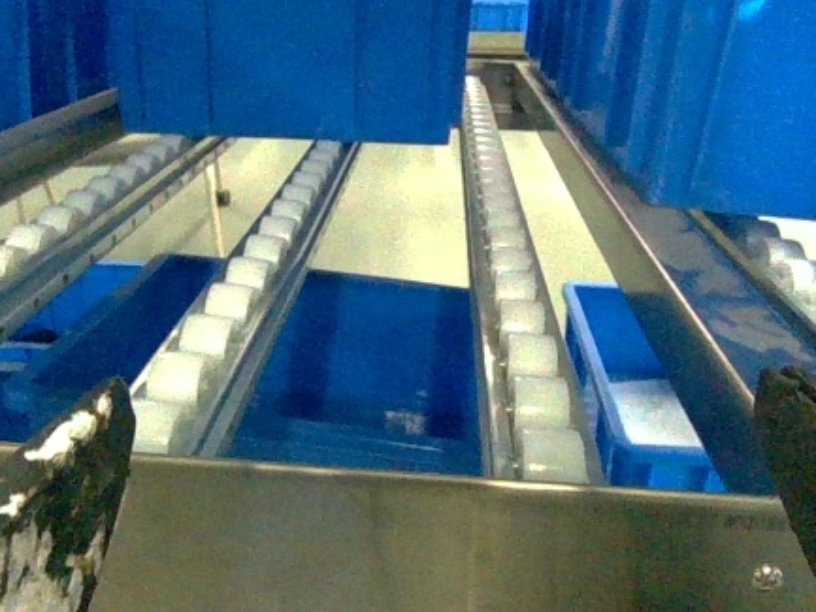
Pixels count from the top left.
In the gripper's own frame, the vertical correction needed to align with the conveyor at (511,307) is 155 millimeters down.
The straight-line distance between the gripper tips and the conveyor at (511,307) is 283 millimeters.
